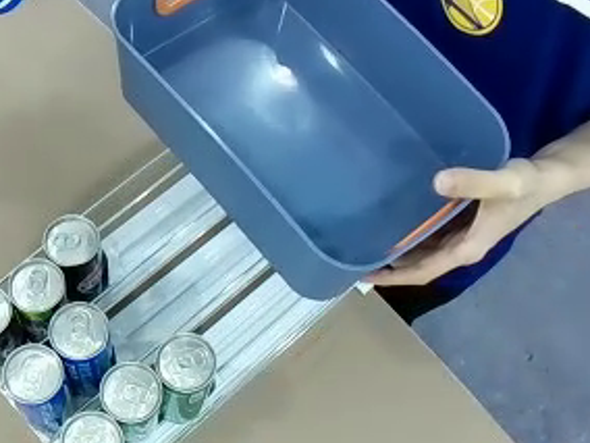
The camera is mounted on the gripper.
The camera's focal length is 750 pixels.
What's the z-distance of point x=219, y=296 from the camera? I'd estimate 779 millimeters.
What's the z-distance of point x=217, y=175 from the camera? I'd estimate 547 millimeters.
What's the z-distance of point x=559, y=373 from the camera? I'd estimate 1804 millimeters.
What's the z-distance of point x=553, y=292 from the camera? I'd estimate 1901 millimeters.
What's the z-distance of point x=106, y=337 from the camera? I'd estimate 601 millimeters.
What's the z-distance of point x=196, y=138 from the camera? I'd estimate 531 millimeters.
